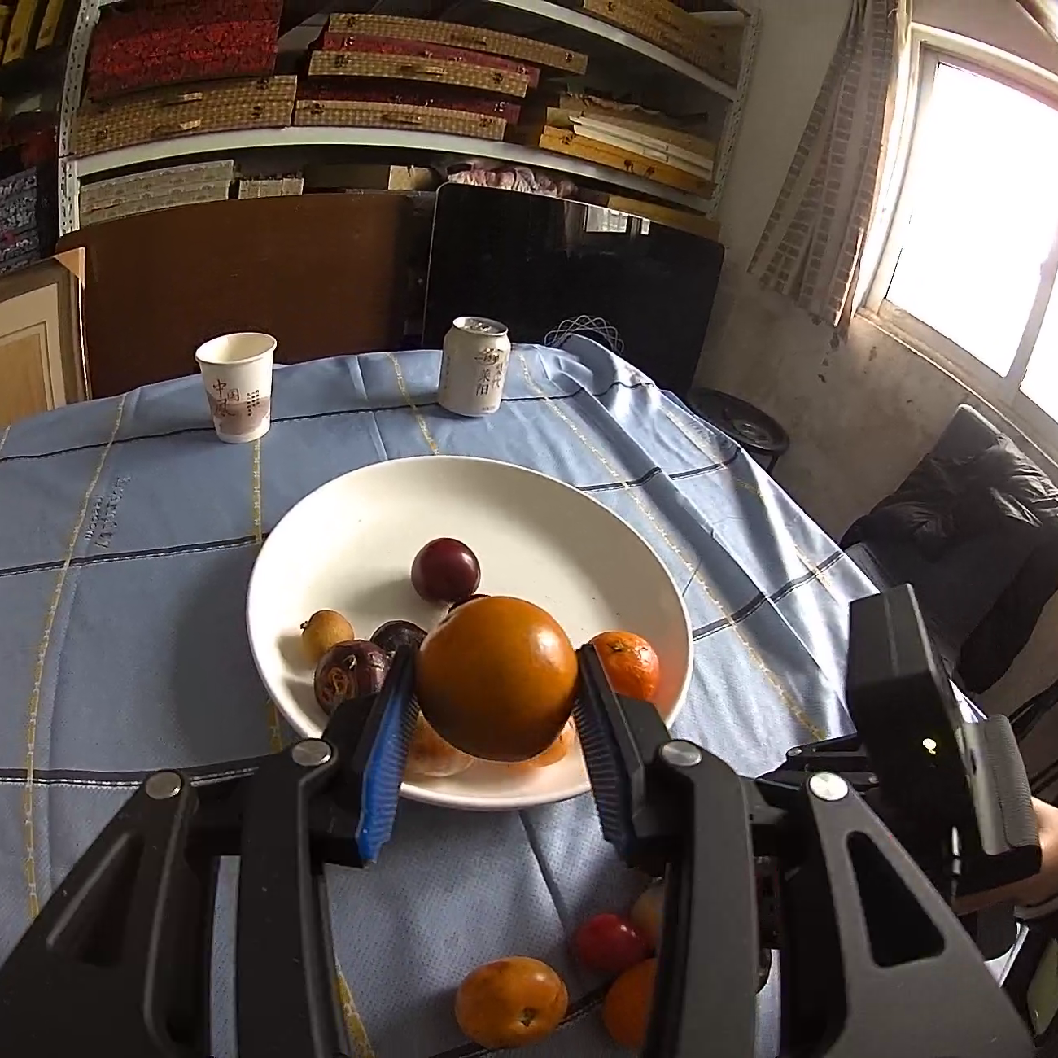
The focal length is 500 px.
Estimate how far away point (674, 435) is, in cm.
53.7
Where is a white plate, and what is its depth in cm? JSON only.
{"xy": [338, 521], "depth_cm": 31.8}
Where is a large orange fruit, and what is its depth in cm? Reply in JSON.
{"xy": [496, 675], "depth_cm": 10.0}
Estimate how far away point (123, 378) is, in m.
0.931
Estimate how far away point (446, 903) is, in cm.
17.9
